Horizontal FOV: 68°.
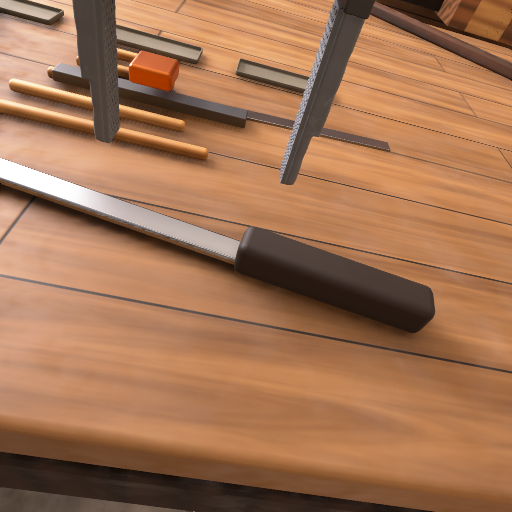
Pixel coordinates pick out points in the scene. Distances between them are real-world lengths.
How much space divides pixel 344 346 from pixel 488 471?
0.125 meters

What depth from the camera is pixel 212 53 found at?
635 millimetres

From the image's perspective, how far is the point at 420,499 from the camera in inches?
10.29

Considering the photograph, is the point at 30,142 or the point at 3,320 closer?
the point at 3,320

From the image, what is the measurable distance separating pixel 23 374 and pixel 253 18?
0.832 meters

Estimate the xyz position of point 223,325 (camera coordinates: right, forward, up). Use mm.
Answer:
(-25, 290, -53)

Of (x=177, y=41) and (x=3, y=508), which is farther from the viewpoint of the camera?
(x=3, y=508)

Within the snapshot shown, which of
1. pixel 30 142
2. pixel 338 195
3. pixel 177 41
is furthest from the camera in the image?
pixel 177 41

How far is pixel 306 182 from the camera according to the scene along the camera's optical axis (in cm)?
44.4

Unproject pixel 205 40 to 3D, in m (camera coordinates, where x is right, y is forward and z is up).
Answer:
(-0.089, 0.666, 0.380)

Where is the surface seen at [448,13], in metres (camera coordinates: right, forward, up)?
(0.647, 1.269, 0.814)

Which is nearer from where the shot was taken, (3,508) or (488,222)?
(488,222)

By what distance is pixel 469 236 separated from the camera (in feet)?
1.465

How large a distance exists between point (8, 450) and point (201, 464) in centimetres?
12.7

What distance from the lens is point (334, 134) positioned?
53.2 centimetres

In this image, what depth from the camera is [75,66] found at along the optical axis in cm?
50.1

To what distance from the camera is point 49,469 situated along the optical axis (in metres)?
0.257

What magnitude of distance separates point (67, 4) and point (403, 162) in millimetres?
607

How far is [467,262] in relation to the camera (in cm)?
41.2

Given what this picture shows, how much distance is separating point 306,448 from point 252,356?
7.0 centimetres

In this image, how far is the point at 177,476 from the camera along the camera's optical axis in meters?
0.269

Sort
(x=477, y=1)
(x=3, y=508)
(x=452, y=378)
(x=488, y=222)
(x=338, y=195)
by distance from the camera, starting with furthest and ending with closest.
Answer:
(x=477, y=1) → (x=3, y=508) → (x=488, y=222) → (x=338, y=195) → (x=452, y=378)

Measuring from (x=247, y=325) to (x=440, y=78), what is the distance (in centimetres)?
80.9
